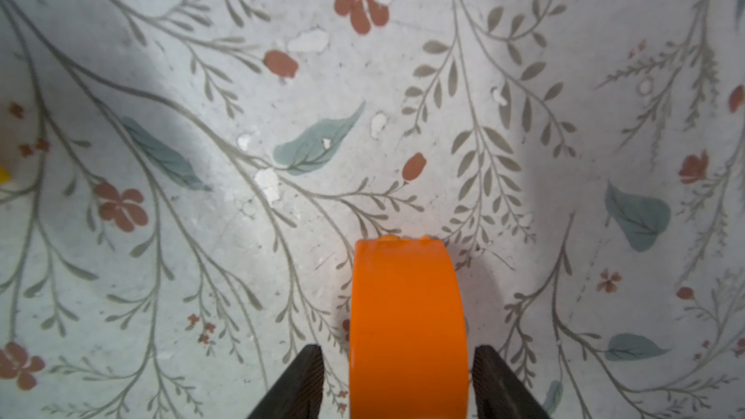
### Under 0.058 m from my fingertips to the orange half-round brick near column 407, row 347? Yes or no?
yes

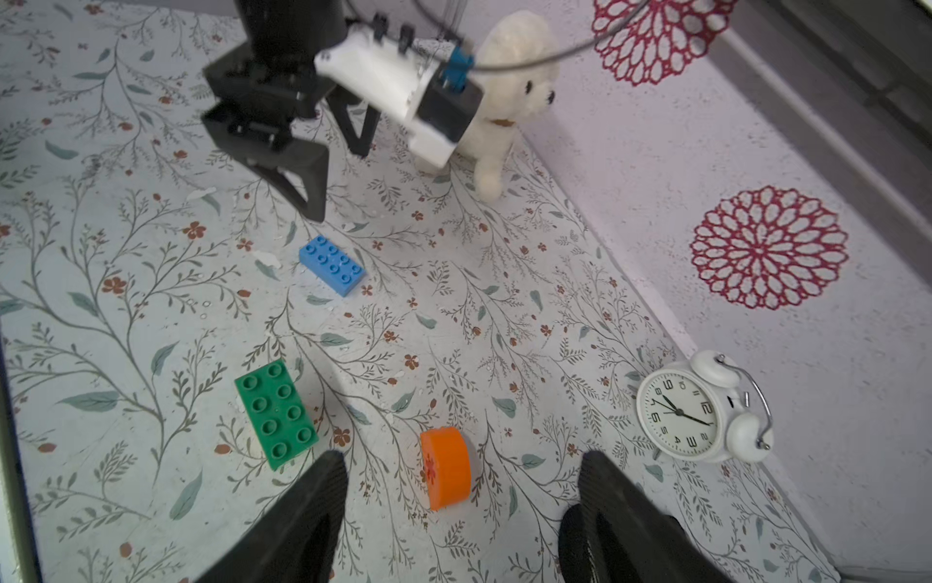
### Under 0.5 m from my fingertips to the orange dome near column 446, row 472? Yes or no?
yes

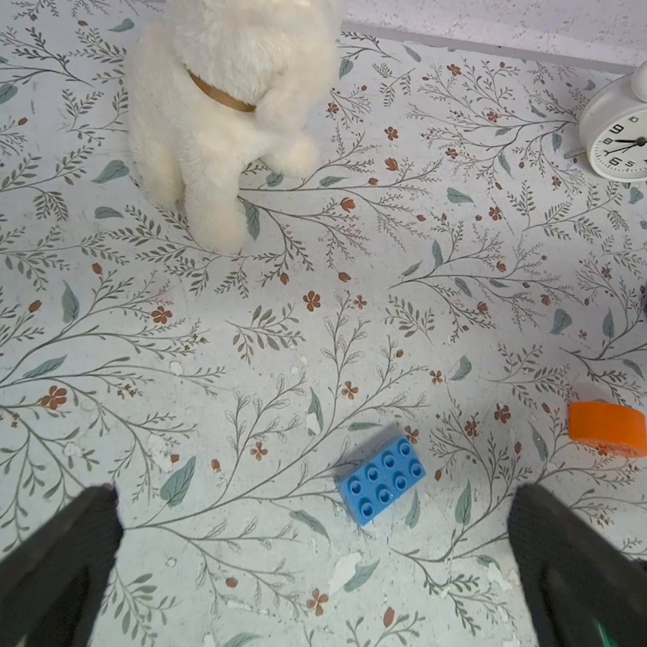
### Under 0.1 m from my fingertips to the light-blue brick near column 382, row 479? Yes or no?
no

